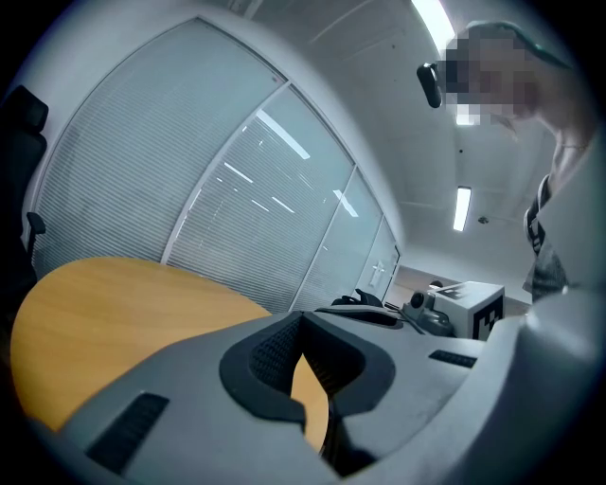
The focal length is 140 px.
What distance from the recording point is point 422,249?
3.226 meters

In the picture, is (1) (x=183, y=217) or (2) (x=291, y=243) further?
(2) (x=291, y=243)

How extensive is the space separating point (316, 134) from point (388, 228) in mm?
2146

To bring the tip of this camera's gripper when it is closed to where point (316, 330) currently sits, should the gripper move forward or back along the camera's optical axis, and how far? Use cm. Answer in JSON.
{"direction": "back", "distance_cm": 2.6}

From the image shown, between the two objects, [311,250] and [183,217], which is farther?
[311,250]

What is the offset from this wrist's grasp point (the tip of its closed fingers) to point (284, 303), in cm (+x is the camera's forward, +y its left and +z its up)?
(116.4, 17.2, -51.2)

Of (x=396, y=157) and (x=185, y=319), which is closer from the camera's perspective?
(x=185, y=319)

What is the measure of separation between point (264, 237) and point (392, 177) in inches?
97.74

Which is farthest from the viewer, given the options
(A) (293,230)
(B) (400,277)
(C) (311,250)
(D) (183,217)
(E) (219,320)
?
(B) (400,277)

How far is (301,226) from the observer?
121.9 cm

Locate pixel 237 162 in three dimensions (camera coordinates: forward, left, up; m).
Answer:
(0.802, 0.417, 0.520)

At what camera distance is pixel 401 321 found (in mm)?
129

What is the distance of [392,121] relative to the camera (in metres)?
1.568

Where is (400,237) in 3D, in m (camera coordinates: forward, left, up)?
(2.961, -2.284, 0.139)

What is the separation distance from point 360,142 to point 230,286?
2.067m

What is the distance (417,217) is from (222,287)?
4231mm

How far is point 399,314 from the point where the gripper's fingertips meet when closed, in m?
0.125

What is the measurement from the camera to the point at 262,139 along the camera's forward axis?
0.857 meters

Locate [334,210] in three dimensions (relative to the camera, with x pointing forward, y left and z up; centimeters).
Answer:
(143.6, -33.6, 33.6)

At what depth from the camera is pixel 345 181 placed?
144.9 centimetres

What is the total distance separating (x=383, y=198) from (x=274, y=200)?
74.22 inches

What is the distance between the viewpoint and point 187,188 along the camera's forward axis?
2.177 feet

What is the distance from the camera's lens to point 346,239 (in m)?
1.648

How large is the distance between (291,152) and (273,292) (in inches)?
45.64

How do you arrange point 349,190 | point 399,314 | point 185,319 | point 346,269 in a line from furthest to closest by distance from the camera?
point 346,269
point 349,190
point 185,319
point 399,314

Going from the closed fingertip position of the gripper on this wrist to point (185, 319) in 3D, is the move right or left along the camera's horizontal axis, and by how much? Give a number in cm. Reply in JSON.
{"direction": "left", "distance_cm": 41.0}

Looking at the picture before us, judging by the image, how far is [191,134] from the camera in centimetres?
58.7
